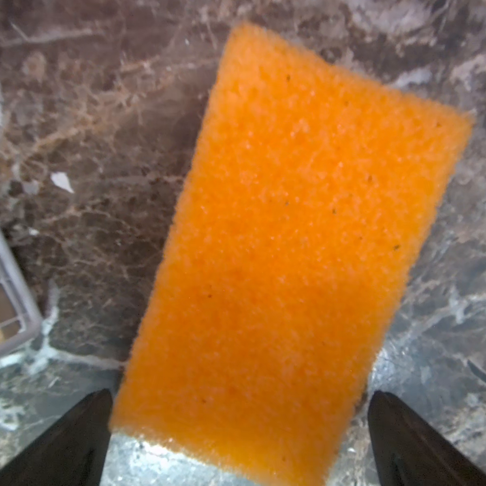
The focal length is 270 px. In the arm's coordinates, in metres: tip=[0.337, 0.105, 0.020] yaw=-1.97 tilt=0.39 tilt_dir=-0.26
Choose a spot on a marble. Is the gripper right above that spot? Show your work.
Marble: at (73, 86)
Going straight down, the gripper lands at: (234, 407)
Offset right in the picture ≈ -0.056 m
Offset up in the picture ≈ 0.104 m
Picture right, in the arm's axes = (cos(yaw), sin(yaw)) = (cos(-1.97), sin(-1.97)) = (-0.389, -0.921)
Picture up, in the arm's axes = (-sin(yaw), cos(yaw)) = (0.921, -0.389)
Move = offset right × picture right + offset up × picture up = -0.056 × (-0.389, -0.921) + 0.104 × (0.921, -0.389) = (0.118, 0.011) m
New position = tip + move = (0.337, 0.105) + (0.118, 0.011) = (0.455, 0.116) m
Distance to move = √(0.118² + 0.011²) = 0.119 m
Lined up (within 0.02 m)? 0.119 ≥ 0.02, so no
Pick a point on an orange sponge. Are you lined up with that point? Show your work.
Orange sponge: at (327, 157)
Going straight down, the gripper lands at: (234, 407)
Offset right in the picture ≈ 0.026 m
Offset up in the picture ≈ 0.076 m
Picture right, in the arm's axes = (cos(yaw), sin(yaw)) = (cos(-1.97), sin(-1.97)) = (-0.389, -0.921)
Picture up, in the arm's axes = (-sin(yaw), cos(yaw)) = (0.921, -0.389)
Move = offset right × picture right + offset up × picture up = 0.026 × (-0.389, -0.921) + 0.076 × (0.921, -0.389) = (0.060, -0.054) m
New position = tip + move = (0.337, 0.105) + (0.060, -0.054) = (0.397, 0.051) m
Distance to move = √(0.060² + (-0.054)²) = 0.081 m
Lined up (within 0.02 m)? 0.081 ≥ 0.02, so no
